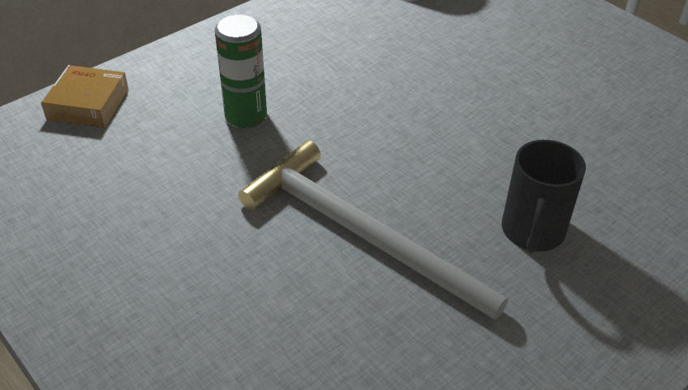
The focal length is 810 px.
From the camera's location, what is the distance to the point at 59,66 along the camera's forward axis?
4.254 feet

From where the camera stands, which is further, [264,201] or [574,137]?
[574,137]

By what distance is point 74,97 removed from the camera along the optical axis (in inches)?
39.27

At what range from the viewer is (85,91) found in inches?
39.64

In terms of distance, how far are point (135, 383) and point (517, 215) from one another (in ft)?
1.365

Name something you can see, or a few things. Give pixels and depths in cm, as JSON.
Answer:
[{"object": "hammer", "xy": [367, 227], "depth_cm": 85.7}, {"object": "box", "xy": [85, 96], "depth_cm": 100.0}, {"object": "mug", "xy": [542, 196], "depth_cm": 80.7}, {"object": "can", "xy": [242, 71], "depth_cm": 93.8}]

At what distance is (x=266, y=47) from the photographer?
1127 millimetres

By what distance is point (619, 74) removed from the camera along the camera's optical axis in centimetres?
109.3

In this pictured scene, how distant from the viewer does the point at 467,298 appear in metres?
0.802

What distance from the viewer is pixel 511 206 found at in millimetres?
852

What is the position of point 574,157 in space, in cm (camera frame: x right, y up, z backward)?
(23.8, 3.9, -83.9)

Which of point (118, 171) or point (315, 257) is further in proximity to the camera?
point (118, 171)

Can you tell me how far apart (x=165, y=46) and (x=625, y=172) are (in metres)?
0.630

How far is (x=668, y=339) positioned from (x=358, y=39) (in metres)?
0.586

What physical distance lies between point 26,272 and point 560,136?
25.04 inches

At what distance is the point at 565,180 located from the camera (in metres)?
0.866

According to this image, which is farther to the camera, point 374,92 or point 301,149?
point 374,92

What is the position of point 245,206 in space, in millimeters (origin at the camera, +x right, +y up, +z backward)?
(-110, -13, -906)
